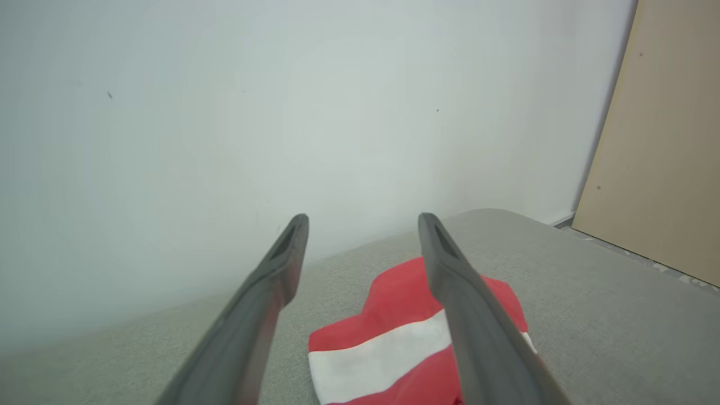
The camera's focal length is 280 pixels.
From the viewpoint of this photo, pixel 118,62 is 13.4 inches away.
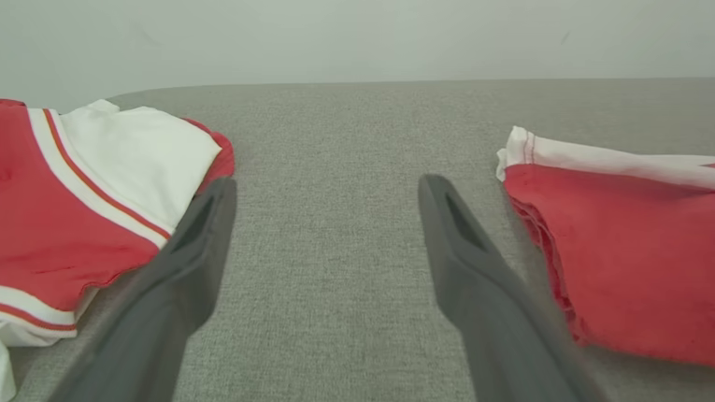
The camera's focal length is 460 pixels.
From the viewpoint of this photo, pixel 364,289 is 9.5 inches away.
